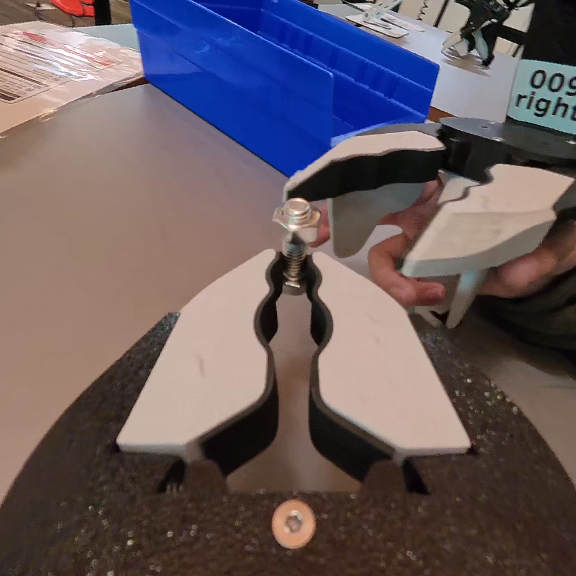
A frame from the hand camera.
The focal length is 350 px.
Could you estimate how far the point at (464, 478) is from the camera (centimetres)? Approximately 6 centimetres.
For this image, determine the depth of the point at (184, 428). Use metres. Approximately 0.07 metres.
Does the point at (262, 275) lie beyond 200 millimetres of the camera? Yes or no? No.
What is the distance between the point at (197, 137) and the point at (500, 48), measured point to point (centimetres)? Approximately 517 centimetres.
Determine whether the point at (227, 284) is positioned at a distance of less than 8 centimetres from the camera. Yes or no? No.
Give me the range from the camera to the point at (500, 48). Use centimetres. Approximately 397 centimetres.
